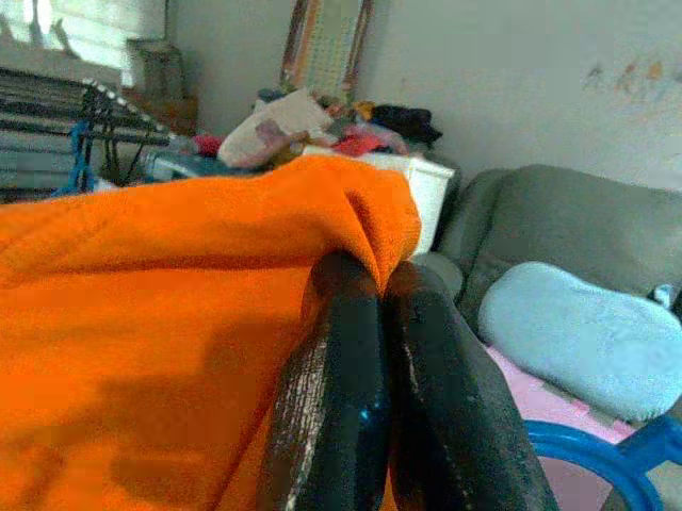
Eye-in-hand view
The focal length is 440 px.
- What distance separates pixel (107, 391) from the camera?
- Estimated at 10.5cm.
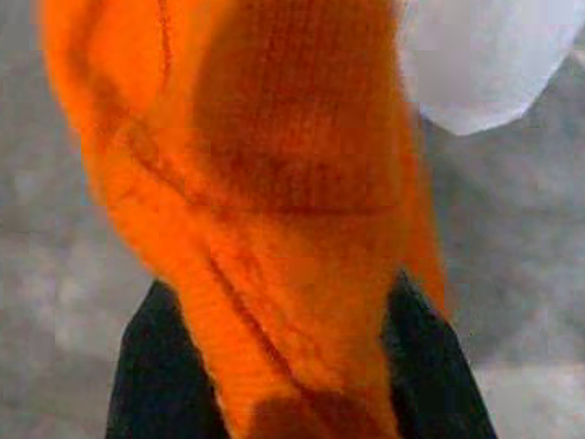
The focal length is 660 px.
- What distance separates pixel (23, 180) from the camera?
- Estimated at 88.3cm.
